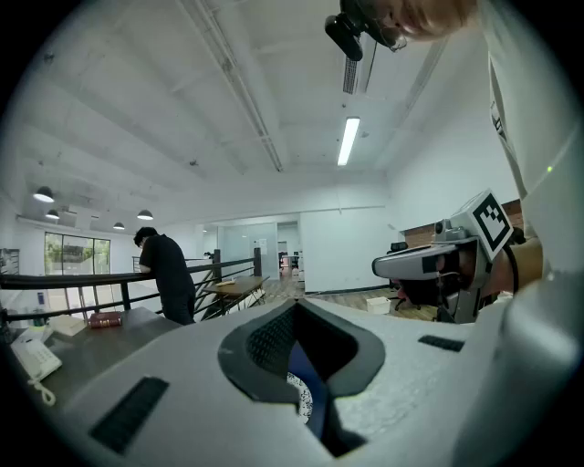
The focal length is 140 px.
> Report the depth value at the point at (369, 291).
Approximately 3.184 meters.
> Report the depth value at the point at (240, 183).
Approximately 4.101 meters.
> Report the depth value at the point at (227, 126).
Approximately 2.301 meters.
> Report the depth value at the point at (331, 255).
Approximately 3.550 meters.
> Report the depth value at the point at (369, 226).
Approximately 3.454 meters.
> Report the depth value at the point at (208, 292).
Approximately 1.531 meters.
